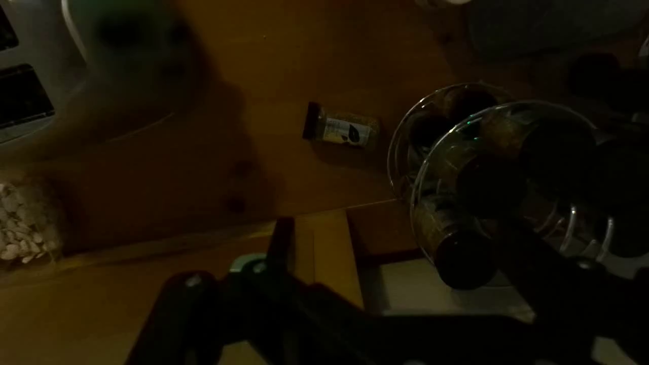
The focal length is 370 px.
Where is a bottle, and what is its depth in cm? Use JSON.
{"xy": [456, 246], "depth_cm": 27.9}
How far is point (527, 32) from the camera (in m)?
0.428
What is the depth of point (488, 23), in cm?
42.3
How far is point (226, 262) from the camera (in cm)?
43.7
